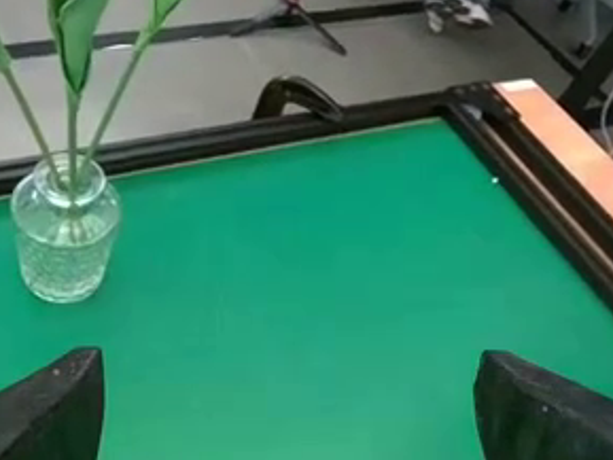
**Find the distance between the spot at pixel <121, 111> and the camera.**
Somewhere near 1856 millimetres.

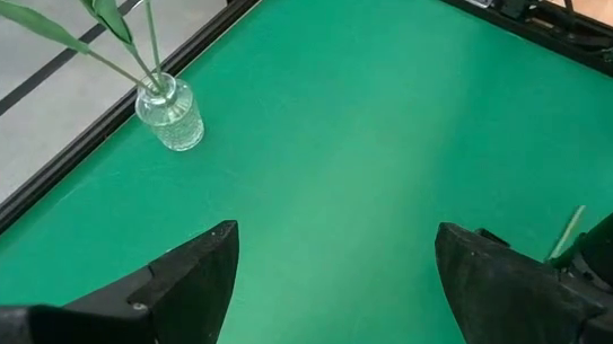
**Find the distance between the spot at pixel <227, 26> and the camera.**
Somewhere near 602 millimetres.

